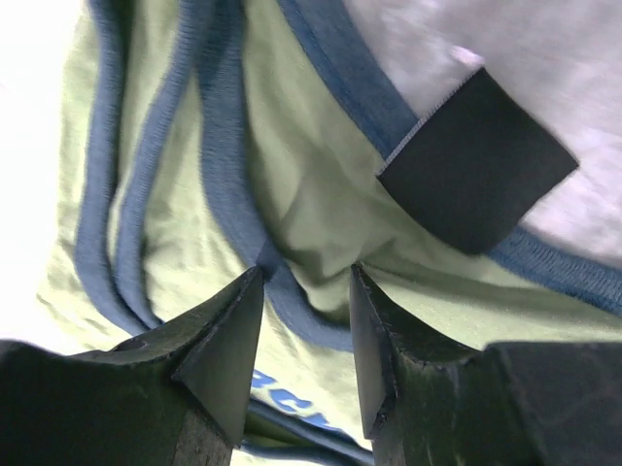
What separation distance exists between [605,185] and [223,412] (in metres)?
0.12

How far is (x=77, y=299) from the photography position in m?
0.20

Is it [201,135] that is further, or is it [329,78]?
[201,135]

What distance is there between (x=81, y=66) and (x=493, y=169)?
0.14 m

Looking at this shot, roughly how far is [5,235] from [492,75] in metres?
0.25

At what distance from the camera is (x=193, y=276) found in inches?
6.48

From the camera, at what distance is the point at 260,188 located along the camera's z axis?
0.14 meters

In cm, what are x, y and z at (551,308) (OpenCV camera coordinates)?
(7.8, 2.6, 12.6)

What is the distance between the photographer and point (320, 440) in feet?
0.75

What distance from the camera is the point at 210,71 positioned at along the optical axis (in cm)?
11.5

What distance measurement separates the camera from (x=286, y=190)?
13.3cm

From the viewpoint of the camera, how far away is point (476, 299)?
0.438 ft

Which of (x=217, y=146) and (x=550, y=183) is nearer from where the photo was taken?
(x=550, y=183)

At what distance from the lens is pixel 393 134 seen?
0.11 m

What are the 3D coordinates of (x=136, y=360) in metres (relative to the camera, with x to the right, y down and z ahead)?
(-0.030, 0.021, 0.062)

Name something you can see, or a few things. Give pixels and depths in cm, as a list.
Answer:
- black neck label [476,160]: 10.5 cm

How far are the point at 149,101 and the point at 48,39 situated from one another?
41 millimetres

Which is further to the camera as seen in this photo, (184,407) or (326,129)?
(326,129)
